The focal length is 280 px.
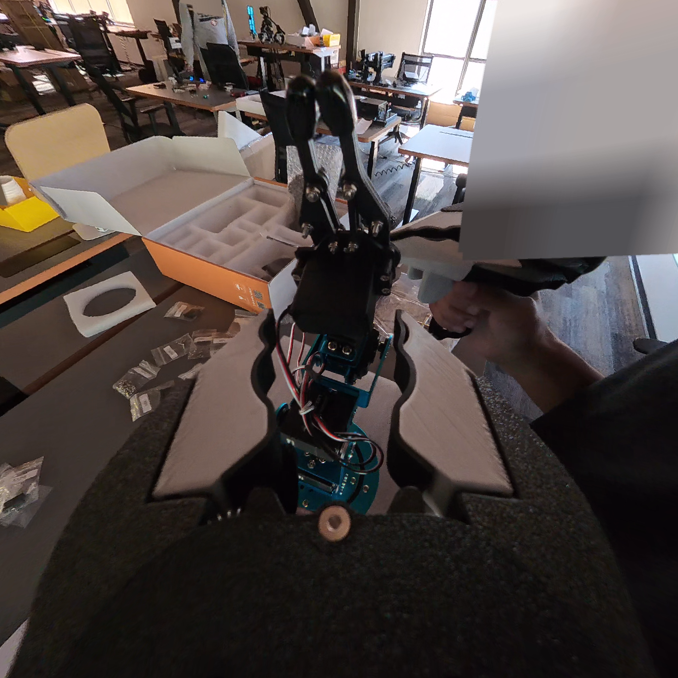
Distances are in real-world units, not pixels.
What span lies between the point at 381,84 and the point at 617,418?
464.0 centimetres

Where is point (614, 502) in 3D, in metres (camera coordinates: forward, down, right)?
(0.205, 0.118, 0.199)

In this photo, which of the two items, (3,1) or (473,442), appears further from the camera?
(3,1)

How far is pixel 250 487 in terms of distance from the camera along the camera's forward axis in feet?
0.222

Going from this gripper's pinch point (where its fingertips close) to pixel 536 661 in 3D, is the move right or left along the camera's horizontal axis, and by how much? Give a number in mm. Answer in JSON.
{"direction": "right", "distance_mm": 26}

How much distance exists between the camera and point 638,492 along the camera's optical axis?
194 mm

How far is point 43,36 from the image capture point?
4610 millimetres

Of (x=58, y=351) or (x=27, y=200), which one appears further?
(x=27, y=200)

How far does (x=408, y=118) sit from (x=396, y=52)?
7.268 ft

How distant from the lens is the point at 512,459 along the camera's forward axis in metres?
0.067

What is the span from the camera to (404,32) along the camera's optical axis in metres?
4.650

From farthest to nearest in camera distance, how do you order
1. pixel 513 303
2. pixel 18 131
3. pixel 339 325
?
1. pixel 18 131
2. pixel 513 303
3. pixel 339 325

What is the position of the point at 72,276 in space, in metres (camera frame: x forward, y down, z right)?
(1.112, -0.245, -1.041)

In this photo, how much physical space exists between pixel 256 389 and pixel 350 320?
65 mm

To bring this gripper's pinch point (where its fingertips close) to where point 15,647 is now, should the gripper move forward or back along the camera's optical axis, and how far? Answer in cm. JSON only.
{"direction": "forward", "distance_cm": 10.5}

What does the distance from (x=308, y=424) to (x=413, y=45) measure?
22.312 feet

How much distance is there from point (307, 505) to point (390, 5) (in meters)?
6.945

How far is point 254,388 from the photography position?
8.7cm

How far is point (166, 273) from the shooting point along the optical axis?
1.923ft

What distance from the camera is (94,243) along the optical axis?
1.106m

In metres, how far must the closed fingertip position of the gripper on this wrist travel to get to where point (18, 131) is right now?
1.282

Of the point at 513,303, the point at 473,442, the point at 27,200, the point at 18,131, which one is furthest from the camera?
the point at 27,200

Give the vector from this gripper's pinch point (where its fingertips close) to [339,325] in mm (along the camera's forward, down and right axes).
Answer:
(-11, 7, 0)

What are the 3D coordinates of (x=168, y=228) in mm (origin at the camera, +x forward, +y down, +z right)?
(571, -221, -343)

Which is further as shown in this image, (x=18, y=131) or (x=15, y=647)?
(x=18, y=131)

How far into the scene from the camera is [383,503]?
340mm

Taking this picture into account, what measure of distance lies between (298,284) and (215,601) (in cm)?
13.7
